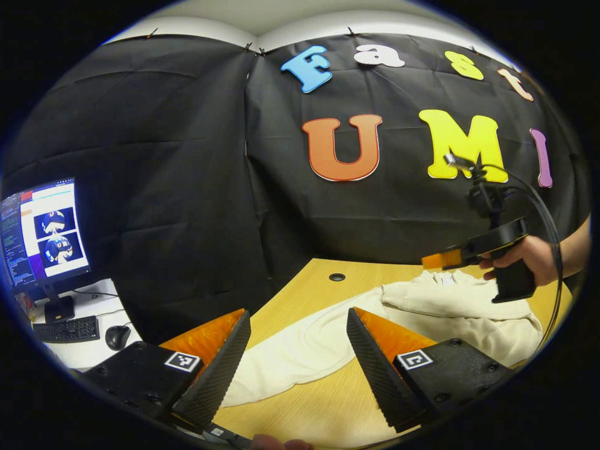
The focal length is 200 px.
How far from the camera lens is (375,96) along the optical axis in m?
0.558

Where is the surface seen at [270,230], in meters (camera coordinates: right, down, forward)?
(-0.122, 0.028, 0.816)

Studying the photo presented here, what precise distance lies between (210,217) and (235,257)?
0.205 m

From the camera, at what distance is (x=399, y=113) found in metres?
0.538

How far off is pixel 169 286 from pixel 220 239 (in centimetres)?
30.3

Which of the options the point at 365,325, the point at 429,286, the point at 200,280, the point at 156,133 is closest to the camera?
the point at 365,325

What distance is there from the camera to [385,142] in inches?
23.18

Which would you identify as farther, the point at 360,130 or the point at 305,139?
the point at 305,139

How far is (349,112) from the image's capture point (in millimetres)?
616

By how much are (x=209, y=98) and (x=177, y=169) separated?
1.152ft

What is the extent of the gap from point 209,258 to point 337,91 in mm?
889

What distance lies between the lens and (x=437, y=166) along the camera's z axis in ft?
1.709

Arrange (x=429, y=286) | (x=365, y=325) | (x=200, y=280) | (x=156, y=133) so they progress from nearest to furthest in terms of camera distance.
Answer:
(x=365, y=325) → (x=429, y=286) → (x=156, y=133) → (x=200, y=280)

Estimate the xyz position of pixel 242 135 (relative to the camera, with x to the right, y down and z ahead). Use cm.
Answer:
(-23.2, -41.0, 70.5)

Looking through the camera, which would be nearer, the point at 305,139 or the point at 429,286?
the point at 429,286

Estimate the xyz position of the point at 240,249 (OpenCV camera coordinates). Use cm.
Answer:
(-23.7, 11.0, 76.1)

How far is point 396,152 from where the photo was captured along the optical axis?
0.580 meters

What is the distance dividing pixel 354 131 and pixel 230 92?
1.762ft

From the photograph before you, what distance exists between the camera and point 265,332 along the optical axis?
1.126 ft

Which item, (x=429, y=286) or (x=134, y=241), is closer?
(x=429, y=286)

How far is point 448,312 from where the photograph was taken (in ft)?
0.960

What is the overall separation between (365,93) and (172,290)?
3.699ft

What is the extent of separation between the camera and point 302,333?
33.3 centimetres
